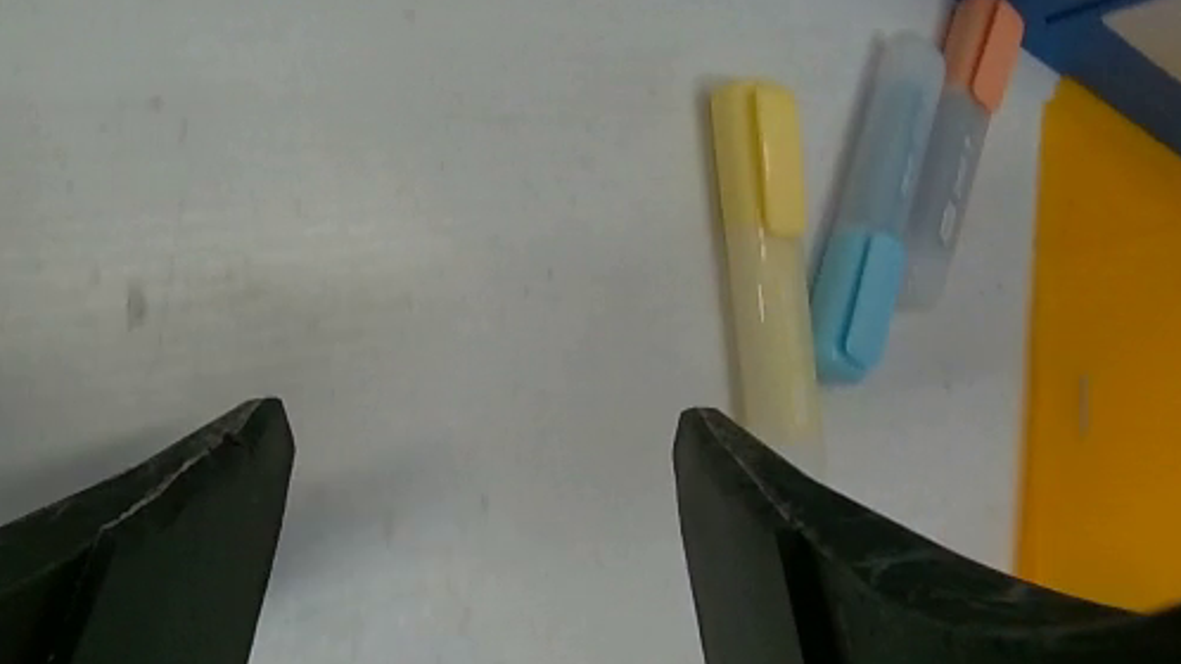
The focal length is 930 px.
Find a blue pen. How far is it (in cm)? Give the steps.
Pixel: (857, 283)
Opposite edges: (839, 200), (906, 217)
Span in pixels = sqrt((906 - 839)^2 + (217 - 200)^2) = 69 px
Physical span: about 2.1 cm
Distance from the camera = focal length * physical span / span in pixels = 930 * 2.1 / 69 = 28.3 cm
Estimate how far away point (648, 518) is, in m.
0.243
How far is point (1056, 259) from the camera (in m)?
0.349
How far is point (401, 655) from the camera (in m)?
0.206
